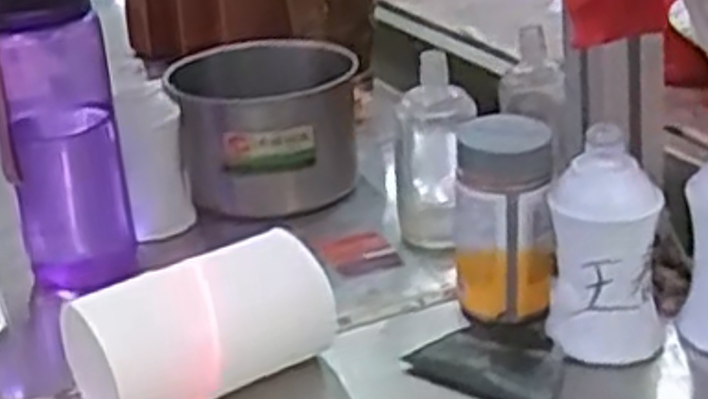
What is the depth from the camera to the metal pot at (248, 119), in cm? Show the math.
Edge pixels: (162, 79), (356, 79)
Actual span across the view ~ 14.3 cm
Span in the image = 356 - 162 = 194 px
Focal length ~ 1120 px
Depth = focal length * actual span / span in the image = 1120 * 14.3 / 194 = 82.6 cm
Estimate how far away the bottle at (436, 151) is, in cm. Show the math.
Edge pixels: (444, 53), (409, 246)
Actual span across the view ~ 12.5 cm
Span in the image = sqrt((444 - 409)**2 + (246 - 53)**2) = 196 px
Depth = focal length * actual span / span in the image = 1120 * 12.5 / 196 = 71.4 cm
